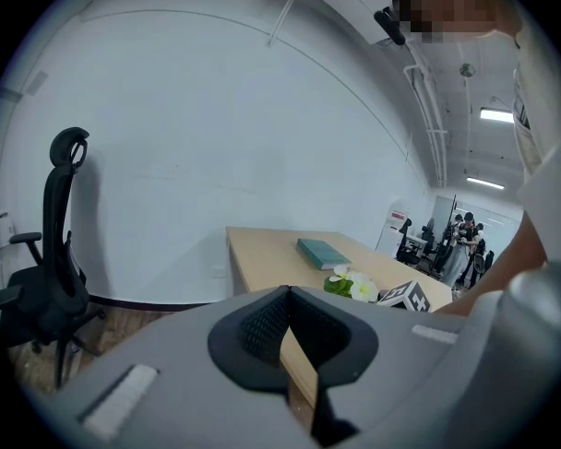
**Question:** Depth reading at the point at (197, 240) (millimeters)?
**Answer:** 763

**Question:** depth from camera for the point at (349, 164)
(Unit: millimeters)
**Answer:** 1114

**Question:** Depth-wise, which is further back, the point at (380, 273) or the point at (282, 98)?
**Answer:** point at (282, 98)

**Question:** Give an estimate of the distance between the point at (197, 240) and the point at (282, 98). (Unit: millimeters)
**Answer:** 1025

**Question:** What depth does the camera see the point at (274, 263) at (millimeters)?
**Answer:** 507

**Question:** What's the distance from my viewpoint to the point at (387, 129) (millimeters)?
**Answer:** 1265

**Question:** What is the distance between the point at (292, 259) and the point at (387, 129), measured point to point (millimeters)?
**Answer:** 1990

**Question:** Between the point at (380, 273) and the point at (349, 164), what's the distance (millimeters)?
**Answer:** 962

